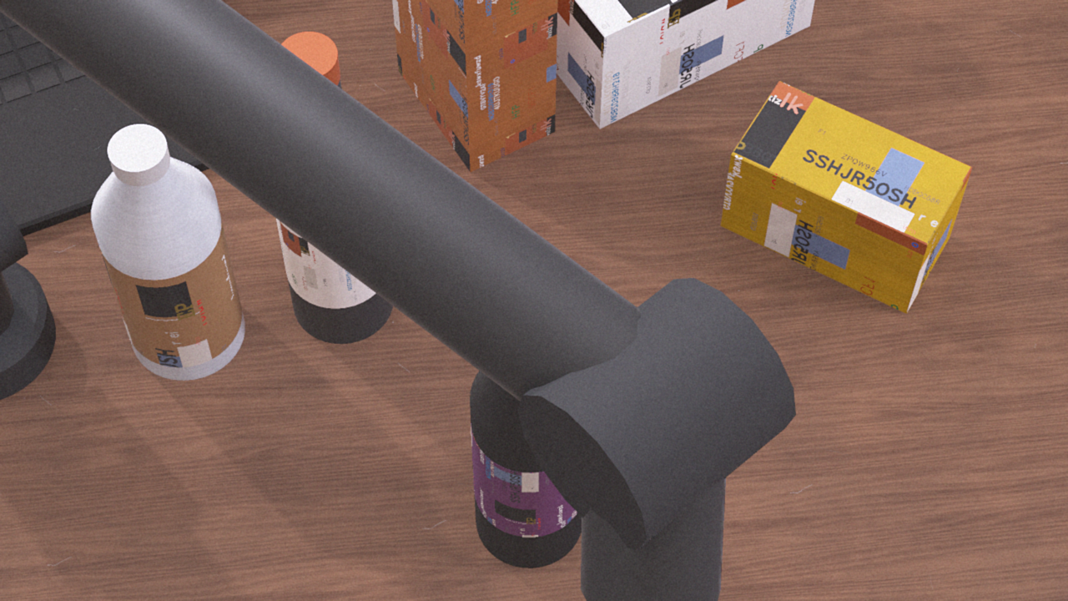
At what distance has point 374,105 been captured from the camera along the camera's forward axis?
1270 mm

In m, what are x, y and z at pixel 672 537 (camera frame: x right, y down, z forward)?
(0.047, 0.080, 0.679)

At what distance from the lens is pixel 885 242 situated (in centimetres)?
114.4

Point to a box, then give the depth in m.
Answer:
(843,195), 1.143 m

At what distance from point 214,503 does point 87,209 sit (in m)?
0.217

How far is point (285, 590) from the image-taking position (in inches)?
43.08

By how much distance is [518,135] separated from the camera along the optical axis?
4.064 ft

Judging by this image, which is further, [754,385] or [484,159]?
[484,159]

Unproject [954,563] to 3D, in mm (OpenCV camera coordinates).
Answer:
(231, 145, 1104)

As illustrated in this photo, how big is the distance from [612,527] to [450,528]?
1.446ft

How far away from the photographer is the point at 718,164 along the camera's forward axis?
1246 mm

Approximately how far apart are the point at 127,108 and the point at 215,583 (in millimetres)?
326

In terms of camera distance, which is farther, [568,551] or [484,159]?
[484,159]

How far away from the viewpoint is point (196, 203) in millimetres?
1059

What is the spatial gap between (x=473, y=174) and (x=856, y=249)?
0.796 feet

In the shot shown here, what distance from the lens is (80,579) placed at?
1.097 metres

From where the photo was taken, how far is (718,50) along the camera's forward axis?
1265 millimetres
